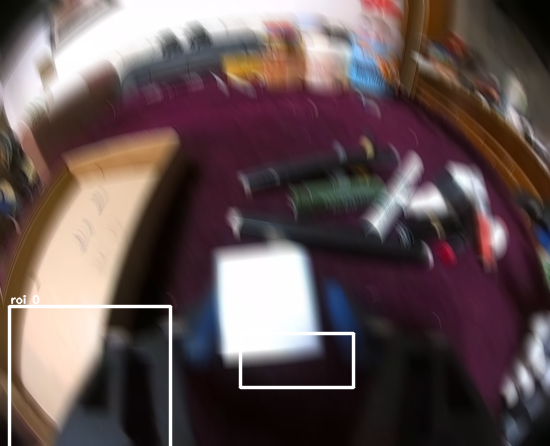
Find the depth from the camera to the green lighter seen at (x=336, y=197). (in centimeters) 15.0 cm
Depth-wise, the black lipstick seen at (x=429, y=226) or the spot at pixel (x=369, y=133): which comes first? the black lipstick seen at (x=429, y=226)
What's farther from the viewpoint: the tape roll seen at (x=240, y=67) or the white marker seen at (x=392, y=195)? the tape roll
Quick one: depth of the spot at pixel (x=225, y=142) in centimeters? 21.7 cm
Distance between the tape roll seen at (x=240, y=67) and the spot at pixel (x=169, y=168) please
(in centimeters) 39.6 cm
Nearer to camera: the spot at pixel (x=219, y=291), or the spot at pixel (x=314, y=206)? the spot at pixel (x=219, y=291)
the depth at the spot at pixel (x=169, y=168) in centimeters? 15.1 cm
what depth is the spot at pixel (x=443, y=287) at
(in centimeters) 12.0 cm
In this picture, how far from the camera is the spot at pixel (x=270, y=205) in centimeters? 16.2 cm
